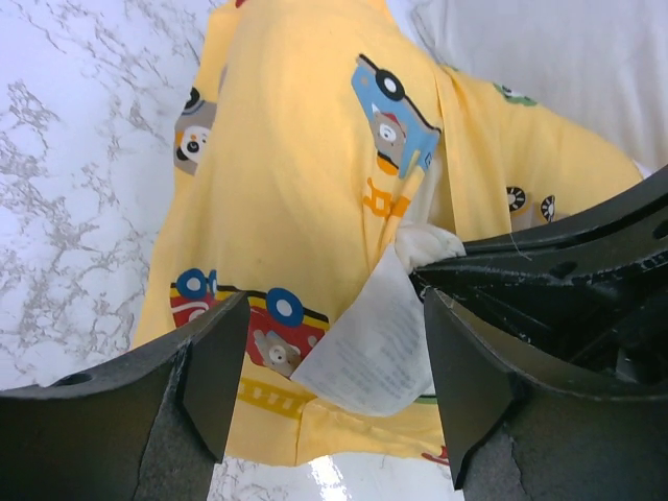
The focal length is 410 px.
Which is the more faraway one, point (605, 191) or point (377, 282)? Answer: Point (605, 191).
What depth does the camera see point (308, 385) at? Round it. Answer: 19 cm.
What's the camera depth reading for point (186, 390)? Round it. Answer: 9 cm.
